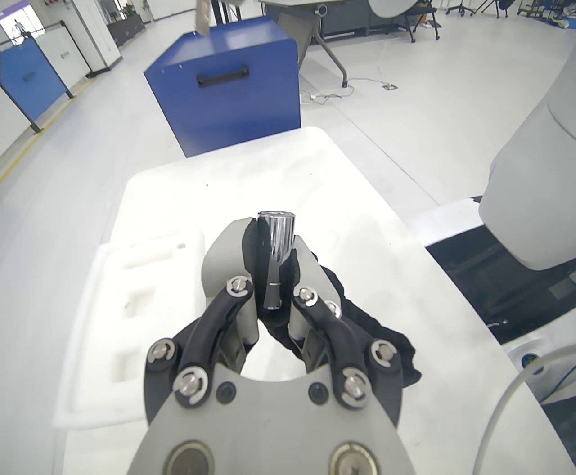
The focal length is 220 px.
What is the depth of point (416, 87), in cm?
205.7
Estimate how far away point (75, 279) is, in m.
1.197
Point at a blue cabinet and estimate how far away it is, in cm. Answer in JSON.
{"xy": [224, 103], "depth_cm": 60.5}
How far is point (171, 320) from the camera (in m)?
0.314
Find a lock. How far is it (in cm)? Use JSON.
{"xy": [274, 262], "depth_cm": 10.6}
